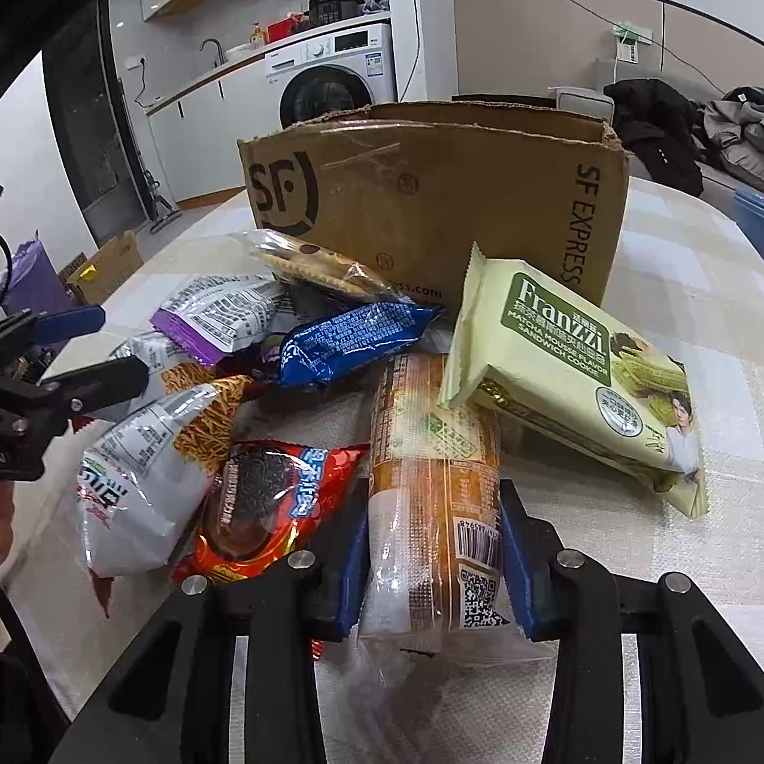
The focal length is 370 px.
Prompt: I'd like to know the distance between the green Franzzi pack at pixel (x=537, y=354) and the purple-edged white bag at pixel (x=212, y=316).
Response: 15.0 cm

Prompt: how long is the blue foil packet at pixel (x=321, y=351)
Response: 7.3 cm

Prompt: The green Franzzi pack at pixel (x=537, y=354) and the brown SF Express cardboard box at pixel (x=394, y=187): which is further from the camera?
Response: the brown SF Express cardboard box

